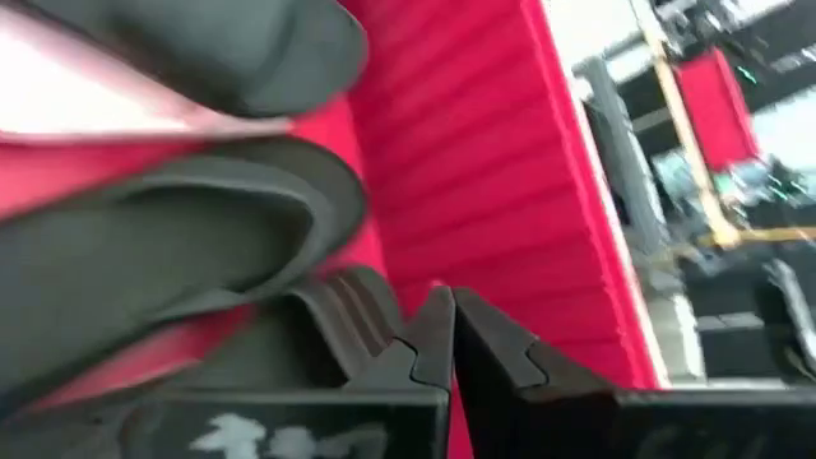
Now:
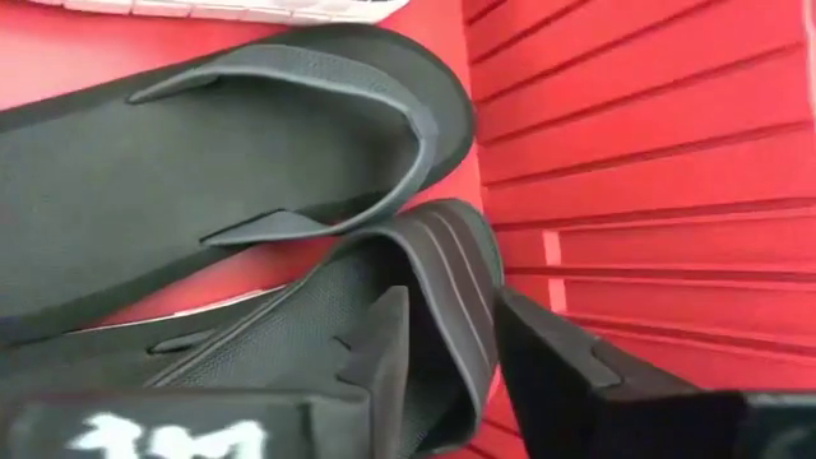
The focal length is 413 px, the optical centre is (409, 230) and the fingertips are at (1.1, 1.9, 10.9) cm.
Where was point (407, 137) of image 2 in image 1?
[306, 218]
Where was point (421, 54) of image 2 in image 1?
[319, 151]
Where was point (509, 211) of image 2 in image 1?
[404, 268]
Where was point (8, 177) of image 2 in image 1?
out of view
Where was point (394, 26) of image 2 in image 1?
[298, 133]
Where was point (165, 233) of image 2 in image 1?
[105, 314]
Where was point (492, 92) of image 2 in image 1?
[381, 174]
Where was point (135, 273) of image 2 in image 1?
[79, 352]
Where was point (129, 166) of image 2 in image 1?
[77, 263]
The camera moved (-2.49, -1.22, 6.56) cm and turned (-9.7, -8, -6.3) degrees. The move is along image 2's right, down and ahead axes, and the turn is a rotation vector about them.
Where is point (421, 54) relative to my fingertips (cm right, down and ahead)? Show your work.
In image 1: (319, 151)
Lens distortion: small
With the camera's turn undone = (319, 151) rotated by (9.7, 8, 6.3) degrees = (388, 71)
Disparity in x = 388 - 421 = -33 px
Pixels from centre = 388 - 409 = -21 px
Depth = (focal length * move right - pixels from centre * move ahead) / disparity = (413 * (-2.49) - (-21) * 6.56) / (-33) = (-1028.37 - (-137.76)) / (-33) = -890.61 / (-33) = 27.0 cm
Right of the camera = (x - centre x) * depth / focal length = (421 - 409) * 27.0 / 413 = 0.8 cm
Down from the camera = (y - centre y) * depth / focal length = (54 - 230) * 27.0 / 413 = -11.5 cm
Offset = (right, down, depth) - fingertips = (0.8, -11.5, 27.0) - (1.1, 1.9, 10.9) = (-0.3, -13.4, 16.1) cm
Would closing now pinch that exact spot? no
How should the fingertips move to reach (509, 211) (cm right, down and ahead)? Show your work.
In image 1: (404, 268)
Lens distortion: small
With the camera's turn undone = (404, 268) rotated by (9.7, 8, 6.3) degrees = (462, 200)
Disparity in x = 462 - 509 = -47 px
Pixels from centre = 462 - 409 = 53 px
Depth = (focal length * move right - pixels from centre * move ahead) / disparity = (413 * (-2.49) - 53 * 6.56) / (-47) = (-1028.37 - 347.68) / (-47) = -1376.05 / (-47) = 29.3 cm
Right of the camera = (x - centre x) * depth / focal length = (509 - 409) * 29.3 / 413 = 7.1 cm
Down from the camera = (y - centre y) * depth / focal length = (211 - 230) * 29.3 / 413 = -1.3 cm
Offset = (right, down, depth) - fingertips = (7.1, -1.3, 29.3) - (1.1, 1.9, 10.9) = (6.0, -3.2, 18.4) cm
Would closing now pinch that exact spot? no
